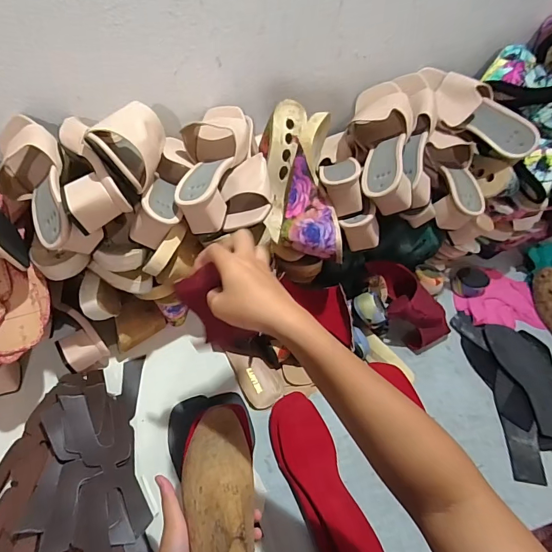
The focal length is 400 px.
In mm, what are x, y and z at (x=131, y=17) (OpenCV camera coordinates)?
(-195, -334, 532)

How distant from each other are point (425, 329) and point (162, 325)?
45.9 cm

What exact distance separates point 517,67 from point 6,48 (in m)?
0.796

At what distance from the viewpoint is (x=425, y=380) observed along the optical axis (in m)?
0.700

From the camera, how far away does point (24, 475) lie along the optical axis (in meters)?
0.462

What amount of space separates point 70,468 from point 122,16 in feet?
1.935

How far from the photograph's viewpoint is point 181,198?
0.511 meters

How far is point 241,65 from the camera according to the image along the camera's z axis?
0.633 m

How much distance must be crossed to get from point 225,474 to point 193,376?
9.57 inches

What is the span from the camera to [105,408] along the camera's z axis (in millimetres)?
528

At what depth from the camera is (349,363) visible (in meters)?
0.337

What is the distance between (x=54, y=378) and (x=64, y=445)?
0.159m

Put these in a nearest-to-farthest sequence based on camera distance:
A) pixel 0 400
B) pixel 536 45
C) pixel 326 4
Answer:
pixel 0 400 → pixel 326 4 → pixel 536 45

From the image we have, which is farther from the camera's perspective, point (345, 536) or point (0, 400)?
point (0, 400)

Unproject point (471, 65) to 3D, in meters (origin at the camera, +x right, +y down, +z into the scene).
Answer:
(0.362, -0.391, 0.839)

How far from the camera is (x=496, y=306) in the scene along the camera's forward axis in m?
0.839

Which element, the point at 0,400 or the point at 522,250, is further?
the point at 522,250

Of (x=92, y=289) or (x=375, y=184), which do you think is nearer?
(x=92, y=289)

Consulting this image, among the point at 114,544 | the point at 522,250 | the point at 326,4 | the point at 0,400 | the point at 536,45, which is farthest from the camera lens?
the point at 522,250

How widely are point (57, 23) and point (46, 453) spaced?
0.551 meters

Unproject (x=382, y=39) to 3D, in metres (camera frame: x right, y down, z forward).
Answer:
(0.167, -0.382, 0.712)

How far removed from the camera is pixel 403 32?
717 millimetres

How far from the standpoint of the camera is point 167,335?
673mm
